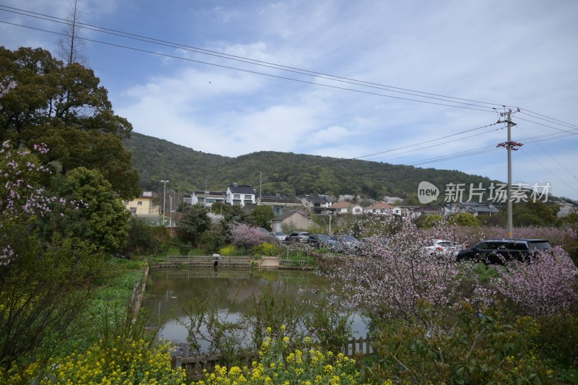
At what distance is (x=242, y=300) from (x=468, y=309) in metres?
12.8

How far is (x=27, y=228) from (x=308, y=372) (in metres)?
4.95

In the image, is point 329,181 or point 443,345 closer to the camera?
point 443,345

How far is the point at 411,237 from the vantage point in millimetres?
8969

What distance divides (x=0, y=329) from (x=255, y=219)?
1282 inches

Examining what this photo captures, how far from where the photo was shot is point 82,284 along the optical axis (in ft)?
39.4

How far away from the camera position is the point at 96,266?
10781 millimetres

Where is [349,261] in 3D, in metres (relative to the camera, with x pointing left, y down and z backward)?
(-1.70, 1.95, -10.56)

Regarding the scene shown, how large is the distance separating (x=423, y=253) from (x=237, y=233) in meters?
21.4

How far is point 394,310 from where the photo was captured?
7.87 meters

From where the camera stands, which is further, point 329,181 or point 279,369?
point 329,181

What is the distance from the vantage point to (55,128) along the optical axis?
1825 centimetres

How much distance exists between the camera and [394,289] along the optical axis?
7445 millimetres

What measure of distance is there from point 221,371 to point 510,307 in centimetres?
914

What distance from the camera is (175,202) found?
59.4 meters

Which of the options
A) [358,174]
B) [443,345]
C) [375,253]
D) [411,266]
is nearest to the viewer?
[443,345]

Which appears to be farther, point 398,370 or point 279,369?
point 279,369

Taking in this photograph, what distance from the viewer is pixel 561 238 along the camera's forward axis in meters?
19.5

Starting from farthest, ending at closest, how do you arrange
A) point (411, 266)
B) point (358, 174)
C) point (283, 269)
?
1. point (358, 174)
2. point (283, 269)
3. point (411, 266)

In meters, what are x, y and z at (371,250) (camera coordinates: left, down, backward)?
(-2.02, 1.42, -9.24)

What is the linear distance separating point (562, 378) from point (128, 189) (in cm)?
2040

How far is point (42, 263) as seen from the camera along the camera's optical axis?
6559 millimetres

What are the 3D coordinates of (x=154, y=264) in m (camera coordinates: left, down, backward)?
(8.29, 4.42, -23.19)
